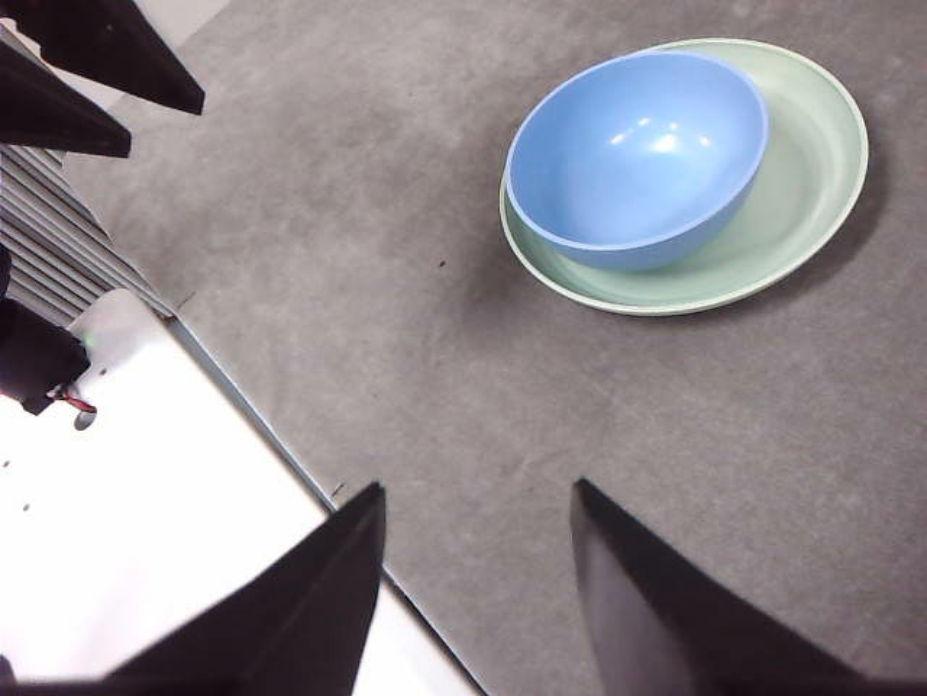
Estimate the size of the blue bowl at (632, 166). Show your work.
True span ≈ 13.4 cm
Opposite edges: (561, 253), (714, 58)
Apparent span = √((714 − 561)² + (253 − 58)²) = 248 px
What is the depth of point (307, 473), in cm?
38.3
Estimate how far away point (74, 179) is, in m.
0.634
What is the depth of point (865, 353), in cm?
30.9
